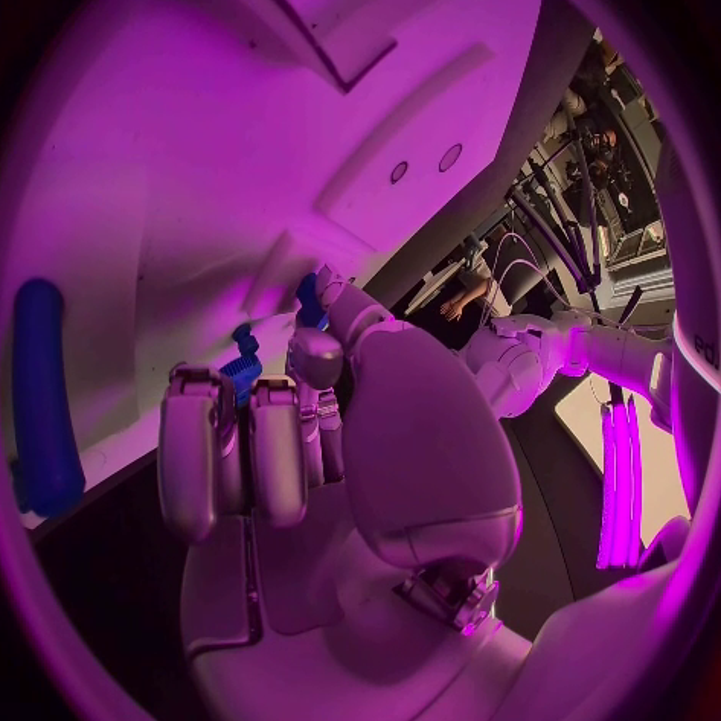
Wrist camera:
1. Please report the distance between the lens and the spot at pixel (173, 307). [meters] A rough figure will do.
0.07 m
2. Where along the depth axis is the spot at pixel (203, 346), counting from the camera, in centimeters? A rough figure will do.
11 cm
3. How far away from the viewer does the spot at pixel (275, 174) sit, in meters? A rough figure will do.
0.06 m
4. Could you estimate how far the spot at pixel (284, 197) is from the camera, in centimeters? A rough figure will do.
7 cm
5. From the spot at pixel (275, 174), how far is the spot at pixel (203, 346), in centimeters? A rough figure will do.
9 cm
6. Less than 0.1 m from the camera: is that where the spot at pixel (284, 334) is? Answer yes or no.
no
